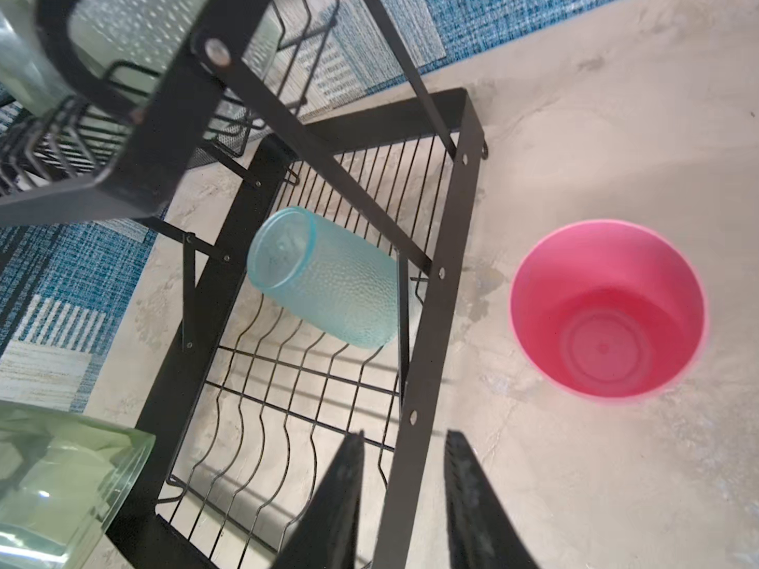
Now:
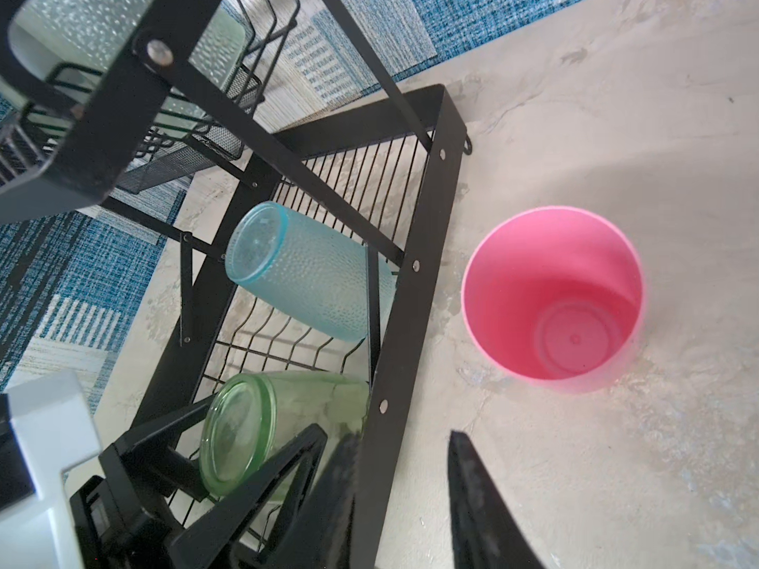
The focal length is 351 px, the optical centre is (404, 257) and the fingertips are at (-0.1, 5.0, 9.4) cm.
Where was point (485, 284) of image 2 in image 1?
[529, 293]
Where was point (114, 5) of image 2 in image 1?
out of view
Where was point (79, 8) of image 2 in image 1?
out of view
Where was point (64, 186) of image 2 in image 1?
[117, 197]
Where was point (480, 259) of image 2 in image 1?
[526, 269]
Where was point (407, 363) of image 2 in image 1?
[434, 372]
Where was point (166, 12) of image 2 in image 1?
[222, 9]
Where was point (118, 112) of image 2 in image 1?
[175, 116]
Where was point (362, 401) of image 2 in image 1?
[388, 411]
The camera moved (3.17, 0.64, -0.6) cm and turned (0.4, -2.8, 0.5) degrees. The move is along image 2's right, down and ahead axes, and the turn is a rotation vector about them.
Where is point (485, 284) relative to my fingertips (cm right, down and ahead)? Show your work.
Same point in image 1: (529, 293)
Lens distortion: small
Without the rotation = (529, 293) rotated by (-0.4, 2.8, -0.5) degrees = (549, 295)
Shift in x = 549 − 485 = 64 px
Pixels from centre = 549 − 404 = 145 px
Depth = (focal length × move right − pixels from centre × move ahead) / shift = (351 × 3.17 − 145 × (-0.6)) / 64 = (1112.67 − (-87)) / 64 = 1199.67 / 64 = 18.7 cm
Right of the camera = (x − centre x) × depth / focal length = (485 − 404) × 18.7 / 351 = 4.3 cm
Down from the camera = (y − centre y) × depth / focal length = (284 − 257) × 18.7 / 351 = 1.4 cm
Offset = (right, down, depth) − fingertips = (4.3, 1.4, 18.7) − (-0.1, 5.0, 9.4) = (4.4, -3.6, 9.3) cm
Between the fingers? no
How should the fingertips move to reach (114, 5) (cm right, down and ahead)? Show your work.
Same point in image 1: out of view, so can't triangulate
Depth ≈ 15.9 cm
Right of the camera ≈ -13.2 cm
Down from the camera ≈ -10.7 cm
Offset = (right, down, depth) − fingertips = (-13.2, -10.7, 15.9) − (-0.1, 5.0, 9.4) = (-13.1, -15.7, 6.5) cm
Between the fingers? no
